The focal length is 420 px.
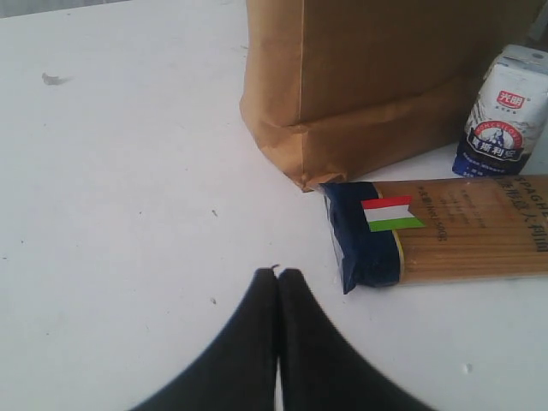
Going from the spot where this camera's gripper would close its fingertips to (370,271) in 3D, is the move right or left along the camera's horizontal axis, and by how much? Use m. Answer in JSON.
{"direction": "right", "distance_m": 0.060}

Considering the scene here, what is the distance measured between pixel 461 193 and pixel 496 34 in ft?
0.401

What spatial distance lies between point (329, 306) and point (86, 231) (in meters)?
0.185

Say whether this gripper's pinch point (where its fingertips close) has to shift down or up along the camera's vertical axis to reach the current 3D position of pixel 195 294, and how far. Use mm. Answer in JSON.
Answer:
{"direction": "down", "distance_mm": 39}

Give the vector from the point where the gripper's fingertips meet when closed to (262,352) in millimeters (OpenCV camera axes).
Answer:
(-4, -2, -43)

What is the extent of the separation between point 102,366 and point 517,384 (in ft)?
0.763

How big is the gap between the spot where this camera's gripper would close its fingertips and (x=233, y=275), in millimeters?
172

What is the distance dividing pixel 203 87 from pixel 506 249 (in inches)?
13.17

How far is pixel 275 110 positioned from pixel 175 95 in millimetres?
174

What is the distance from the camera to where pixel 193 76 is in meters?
0.485

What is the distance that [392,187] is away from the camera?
12.39 inches

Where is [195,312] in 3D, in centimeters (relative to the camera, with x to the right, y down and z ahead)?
(-4.9, 7.9, 26.7)

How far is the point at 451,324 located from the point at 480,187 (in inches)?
4.17

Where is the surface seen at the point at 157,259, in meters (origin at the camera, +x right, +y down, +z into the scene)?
(-0.081, 0.051, 0.296)

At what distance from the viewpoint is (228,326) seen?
0.282ft

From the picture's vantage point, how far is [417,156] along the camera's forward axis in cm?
38.3

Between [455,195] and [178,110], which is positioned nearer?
[455,195]

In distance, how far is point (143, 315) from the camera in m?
0.265

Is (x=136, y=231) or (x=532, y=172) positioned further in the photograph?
(x=532, y=172)

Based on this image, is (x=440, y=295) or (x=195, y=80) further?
(x=195, y=80)

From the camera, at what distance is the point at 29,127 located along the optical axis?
1.340ft

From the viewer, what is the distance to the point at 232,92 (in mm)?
463

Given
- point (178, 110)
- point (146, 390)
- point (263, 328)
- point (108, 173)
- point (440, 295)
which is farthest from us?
point (178, 110)

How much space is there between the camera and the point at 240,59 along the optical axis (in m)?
0.518

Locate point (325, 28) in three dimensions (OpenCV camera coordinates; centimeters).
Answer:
(3.2, -9.6, 25.7)

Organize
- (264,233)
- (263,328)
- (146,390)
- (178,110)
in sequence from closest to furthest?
(263,328) → (146,390) → (264,233) → (178,110)

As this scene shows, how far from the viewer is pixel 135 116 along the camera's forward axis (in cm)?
42.6
